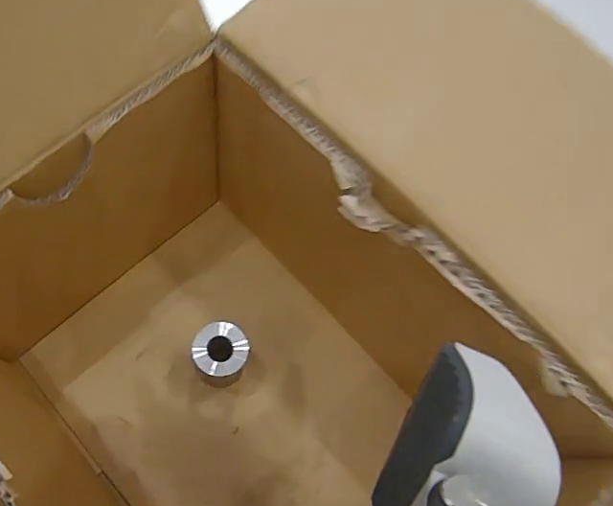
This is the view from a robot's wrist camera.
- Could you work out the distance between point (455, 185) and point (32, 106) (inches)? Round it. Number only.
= 8
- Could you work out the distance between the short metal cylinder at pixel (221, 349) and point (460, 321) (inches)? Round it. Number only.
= 6
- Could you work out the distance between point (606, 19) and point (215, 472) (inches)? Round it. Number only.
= 69
